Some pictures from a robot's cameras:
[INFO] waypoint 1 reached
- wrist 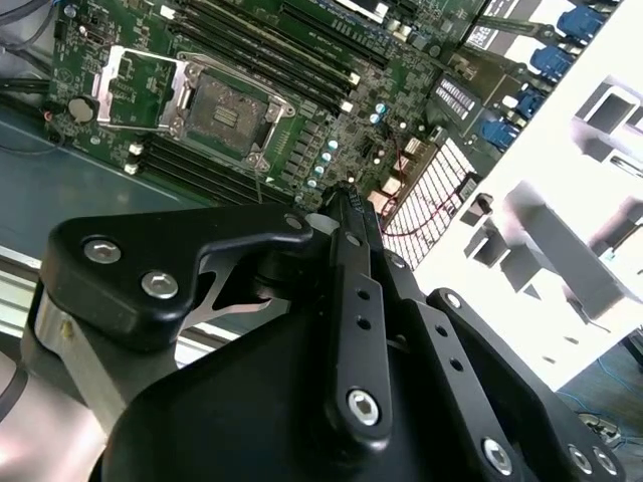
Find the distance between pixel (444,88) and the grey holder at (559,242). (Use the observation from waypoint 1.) The distance is about 177 mm.
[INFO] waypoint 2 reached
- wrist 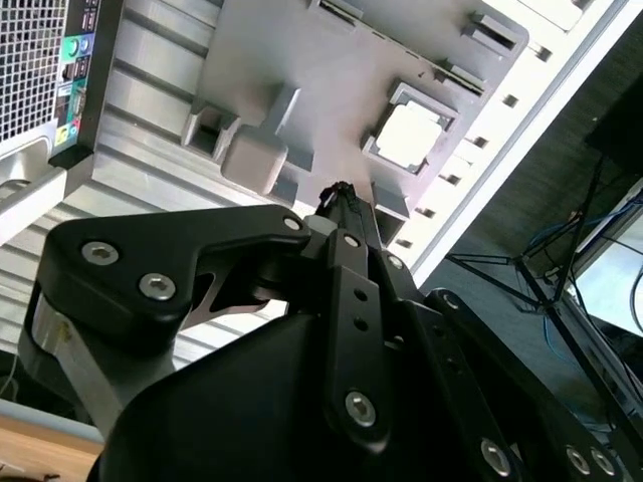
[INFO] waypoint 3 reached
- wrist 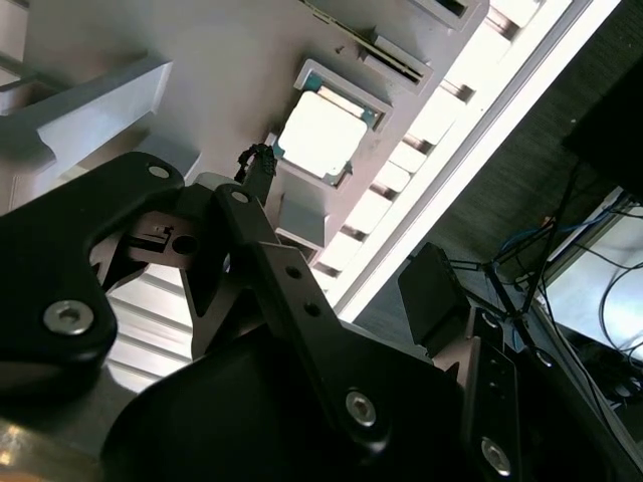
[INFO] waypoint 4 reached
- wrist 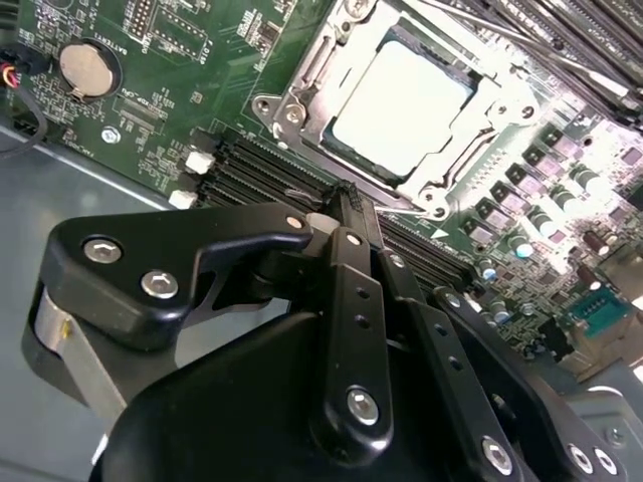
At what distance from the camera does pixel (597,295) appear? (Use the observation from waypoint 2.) It's roughly 1307 mm from the lens.
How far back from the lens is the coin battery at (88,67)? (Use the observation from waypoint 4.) Somewhere near 155 mm.
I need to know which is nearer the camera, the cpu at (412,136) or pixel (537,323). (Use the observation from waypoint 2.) The nearer one is the cpu at (412,136).
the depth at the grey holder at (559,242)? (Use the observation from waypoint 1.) Its depth is about 352 mm.
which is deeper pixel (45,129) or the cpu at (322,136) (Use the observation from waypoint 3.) Looks like the cpu at (322,136).
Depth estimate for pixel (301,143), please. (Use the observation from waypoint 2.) 346 mm.
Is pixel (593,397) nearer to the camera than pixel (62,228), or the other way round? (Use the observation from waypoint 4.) The closer one is pixel (62,228).
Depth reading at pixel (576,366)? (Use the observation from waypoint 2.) About 1683 mm.
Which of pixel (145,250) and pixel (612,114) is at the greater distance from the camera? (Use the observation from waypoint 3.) Pixel (612,114), it's more distant.
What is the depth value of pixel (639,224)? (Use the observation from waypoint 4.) 192 mm from the camera.
